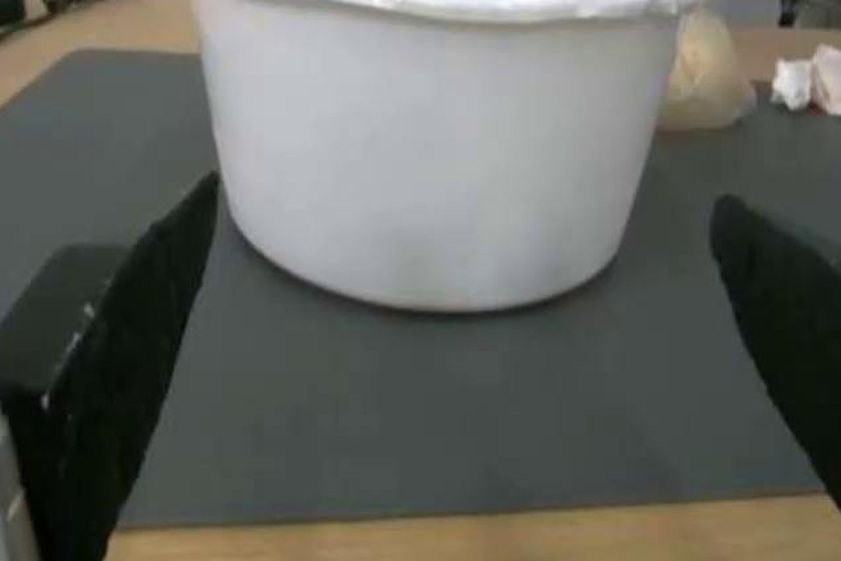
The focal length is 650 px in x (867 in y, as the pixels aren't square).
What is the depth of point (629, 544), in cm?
16.8
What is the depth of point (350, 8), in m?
0.186
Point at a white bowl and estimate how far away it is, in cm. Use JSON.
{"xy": [437, 95], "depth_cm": 19.4}
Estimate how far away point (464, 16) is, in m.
0.181
